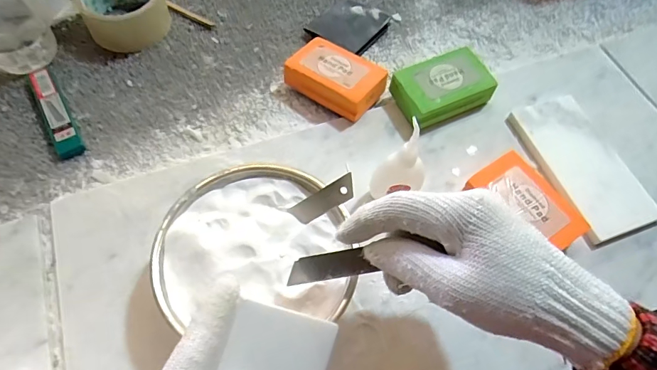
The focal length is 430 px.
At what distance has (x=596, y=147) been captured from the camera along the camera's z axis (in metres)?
0.430

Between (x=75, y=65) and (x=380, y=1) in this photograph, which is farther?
(x=380, y=1)

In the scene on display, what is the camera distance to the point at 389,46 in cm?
51.0

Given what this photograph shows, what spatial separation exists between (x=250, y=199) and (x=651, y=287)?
0.350 m

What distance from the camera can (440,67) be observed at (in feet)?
1.455

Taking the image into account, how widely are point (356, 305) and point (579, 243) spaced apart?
0.211 meters

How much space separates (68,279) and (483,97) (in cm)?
42.2

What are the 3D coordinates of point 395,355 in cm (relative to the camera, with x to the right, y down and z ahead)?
(5.2, 13.2, 33.2)

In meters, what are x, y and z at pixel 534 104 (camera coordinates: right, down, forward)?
(0.219, -0.085, 0.457)

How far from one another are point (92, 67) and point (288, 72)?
21.8 centimetres

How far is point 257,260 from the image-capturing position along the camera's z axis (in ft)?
1.034

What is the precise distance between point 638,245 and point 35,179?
0.559 meters

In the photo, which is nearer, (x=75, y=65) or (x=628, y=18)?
(x=75, y=65)

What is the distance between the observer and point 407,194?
25.6 centimetres

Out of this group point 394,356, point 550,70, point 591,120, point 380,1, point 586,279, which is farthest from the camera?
point 380,1

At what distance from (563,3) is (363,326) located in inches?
20.20

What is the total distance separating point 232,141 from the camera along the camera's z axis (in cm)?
43.1

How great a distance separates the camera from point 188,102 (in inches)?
17.87

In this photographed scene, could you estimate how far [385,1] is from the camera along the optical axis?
1.808 ft

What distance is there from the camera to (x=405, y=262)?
9.93 inches

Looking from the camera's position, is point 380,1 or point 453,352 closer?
point 453,352

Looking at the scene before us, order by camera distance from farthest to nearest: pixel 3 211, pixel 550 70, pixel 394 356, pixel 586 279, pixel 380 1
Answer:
pixel 380 1 → pixel 550 70 → pixel 3 211 → pixel 394 356 → pixel 586 279

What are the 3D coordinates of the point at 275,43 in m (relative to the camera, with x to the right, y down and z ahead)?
(-0.062, -0.166, 0.504)
